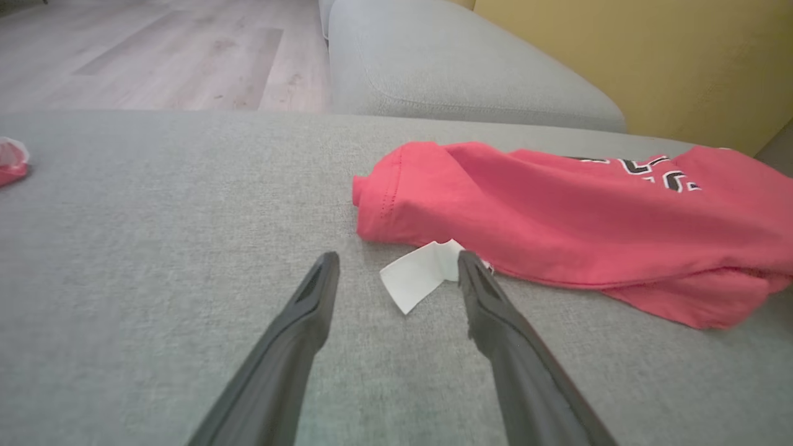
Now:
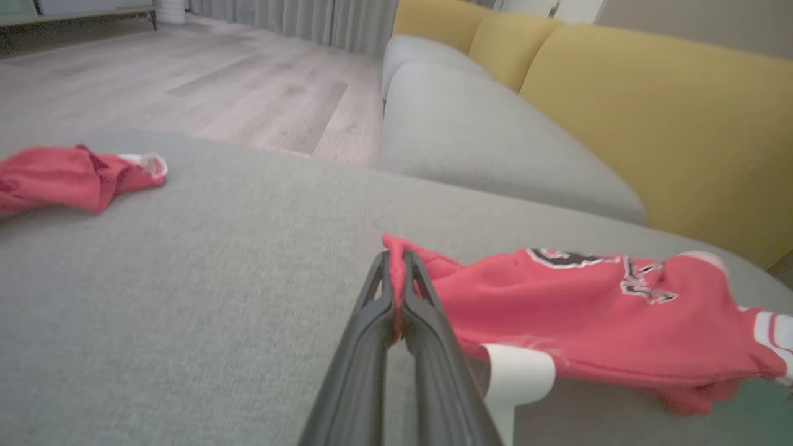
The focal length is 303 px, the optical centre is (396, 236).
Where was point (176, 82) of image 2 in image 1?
[82, 58]
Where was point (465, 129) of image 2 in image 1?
[421, 54]
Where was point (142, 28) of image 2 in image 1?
[29, 4]
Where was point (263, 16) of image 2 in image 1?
out of view
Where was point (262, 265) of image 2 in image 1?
[168, 261]
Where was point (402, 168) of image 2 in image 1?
[355, 110]
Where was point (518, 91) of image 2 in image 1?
[472, 9]
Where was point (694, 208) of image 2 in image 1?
[675, 108]
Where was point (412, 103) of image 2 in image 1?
[355, 34]
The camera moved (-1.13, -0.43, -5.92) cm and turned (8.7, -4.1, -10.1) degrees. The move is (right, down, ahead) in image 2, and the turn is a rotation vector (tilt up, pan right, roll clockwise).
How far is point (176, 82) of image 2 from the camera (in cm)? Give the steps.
Same point in image 1: (82, 58)
Lens distortion: too large to triangulate
Estimated depth ≈ 144.0 cm
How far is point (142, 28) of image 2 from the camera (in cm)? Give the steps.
Same point in image 1: (29, 4)
Lens distortion: too large to triangulate
Estimated depth ≈ 209.5 cm
